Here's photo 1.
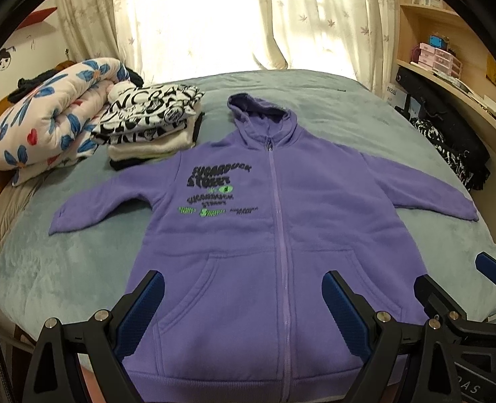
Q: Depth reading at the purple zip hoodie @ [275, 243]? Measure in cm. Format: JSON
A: {"value_cm": 31.2}
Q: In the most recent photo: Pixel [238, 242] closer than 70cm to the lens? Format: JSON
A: {"value": true}
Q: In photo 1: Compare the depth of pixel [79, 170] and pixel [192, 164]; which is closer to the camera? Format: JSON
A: {"value": "pixel [192, 164]"}
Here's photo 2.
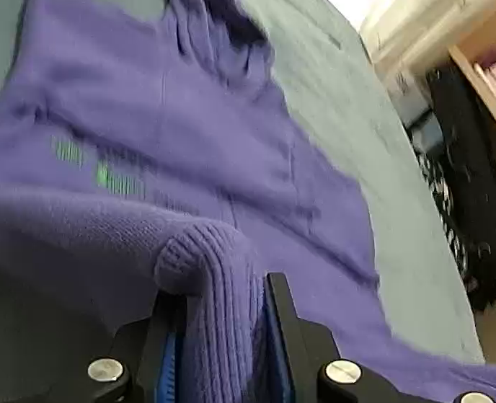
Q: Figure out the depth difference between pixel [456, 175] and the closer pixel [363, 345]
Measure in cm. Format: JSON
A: {"value_cm": 83.5}
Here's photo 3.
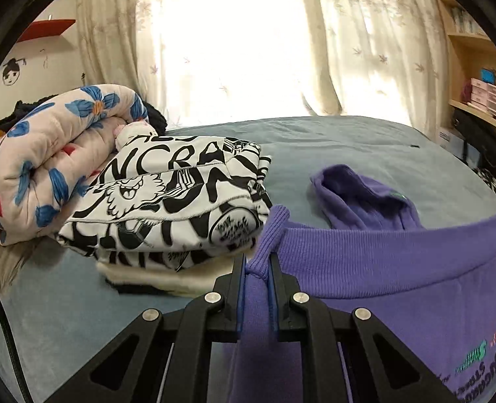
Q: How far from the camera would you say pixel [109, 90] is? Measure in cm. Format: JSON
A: {"value_cm": 45.7}
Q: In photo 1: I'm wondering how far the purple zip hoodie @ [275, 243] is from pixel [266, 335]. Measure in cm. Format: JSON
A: {"value_cm": 14.4}
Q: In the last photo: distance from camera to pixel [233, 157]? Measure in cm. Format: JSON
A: {"value_cm": 30.6}
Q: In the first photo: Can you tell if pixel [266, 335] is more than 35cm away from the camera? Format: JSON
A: {"value": false}
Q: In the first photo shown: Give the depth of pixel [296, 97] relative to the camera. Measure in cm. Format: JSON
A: {"value_cm": 75.2}
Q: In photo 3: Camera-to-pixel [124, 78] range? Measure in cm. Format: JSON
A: {"value_cm": 87.0}
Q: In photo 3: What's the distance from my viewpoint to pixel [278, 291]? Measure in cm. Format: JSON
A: {"value_cm": 8.2}
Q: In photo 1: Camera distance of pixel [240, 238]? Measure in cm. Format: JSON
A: {"value_cm": 32.3}
